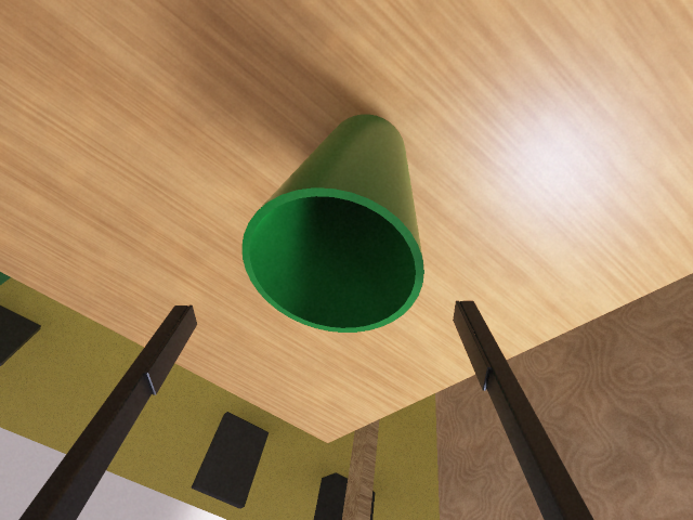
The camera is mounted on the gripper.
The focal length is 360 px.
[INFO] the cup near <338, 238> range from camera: 19.4 cm
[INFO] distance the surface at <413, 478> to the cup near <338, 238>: 264.0 cm
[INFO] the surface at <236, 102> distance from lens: 21.5 cm
